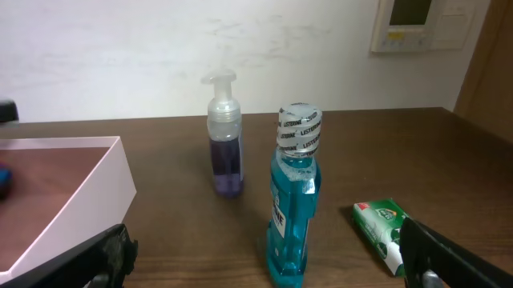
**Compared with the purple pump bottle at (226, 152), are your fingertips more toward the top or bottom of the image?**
Bottom.

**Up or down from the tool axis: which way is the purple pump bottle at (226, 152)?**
Down.

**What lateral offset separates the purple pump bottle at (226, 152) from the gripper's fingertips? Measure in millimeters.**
37 millimeters to the left.

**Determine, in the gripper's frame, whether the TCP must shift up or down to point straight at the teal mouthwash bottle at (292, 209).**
Down.

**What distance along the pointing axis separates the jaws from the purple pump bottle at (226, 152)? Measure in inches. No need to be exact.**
Approx. 9 inches.

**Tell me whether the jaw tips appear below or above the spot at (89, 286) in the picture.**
Above.

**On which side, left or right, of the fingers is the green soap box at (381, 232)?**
Right.

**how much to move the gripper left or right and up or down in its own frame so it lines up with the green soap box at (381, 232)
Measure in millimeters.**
135 millimeters to the right; 130 millimeters down.

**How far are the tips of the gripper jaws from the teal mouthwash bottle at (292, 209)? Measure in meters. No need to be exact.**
Approx. 0.11 meters.

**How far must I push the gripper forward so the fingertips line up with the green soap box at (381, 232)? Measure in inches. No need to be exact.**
Approx. 6 inches.

